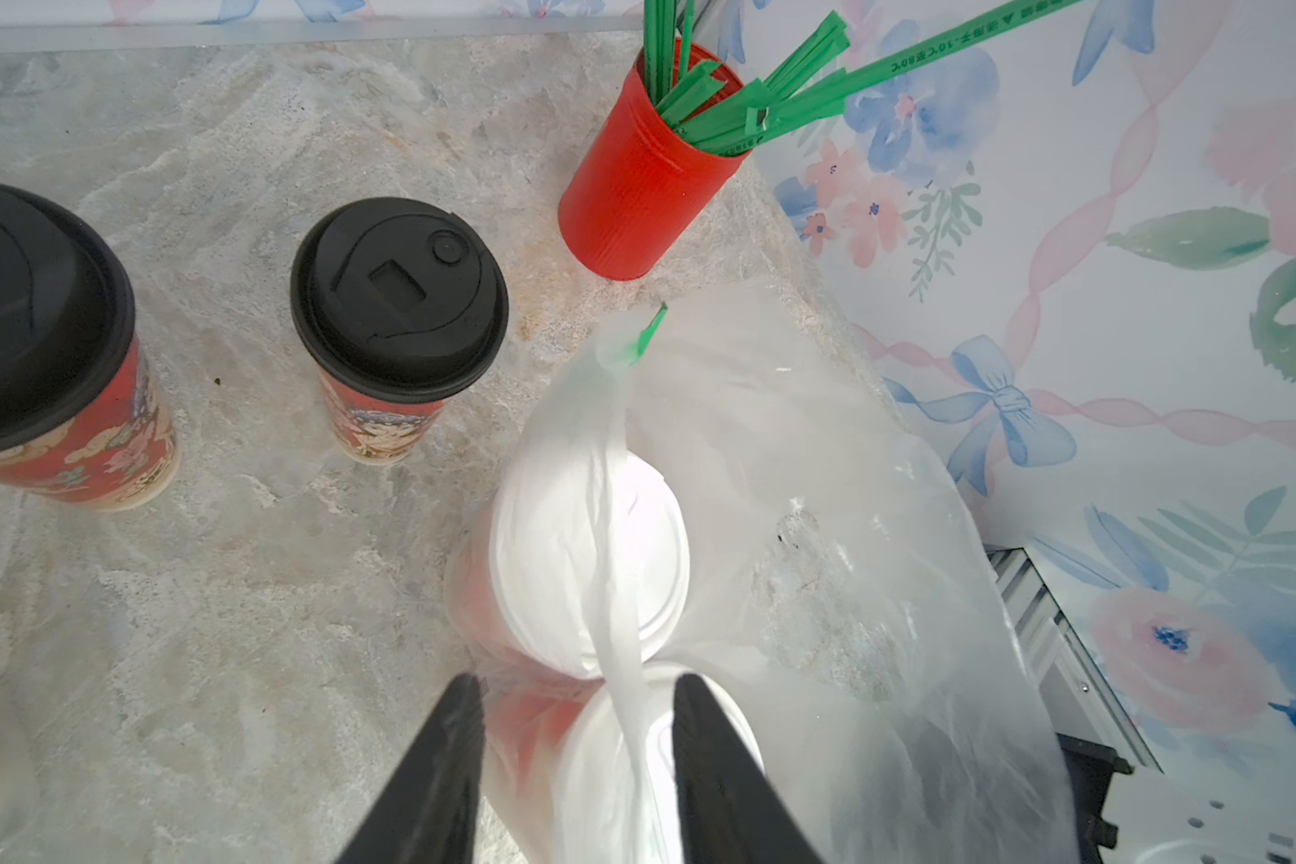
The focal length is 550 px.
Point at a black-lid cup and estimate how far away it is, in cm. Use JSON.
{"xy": [399, 302], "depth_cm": 22.0}
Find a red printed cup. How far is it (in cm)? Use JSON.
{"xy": [106, 462], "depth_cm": 23.0}
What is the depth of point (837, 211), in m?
0.66
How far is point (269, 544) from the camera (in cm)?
32.5
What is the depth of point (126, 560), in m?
0.30
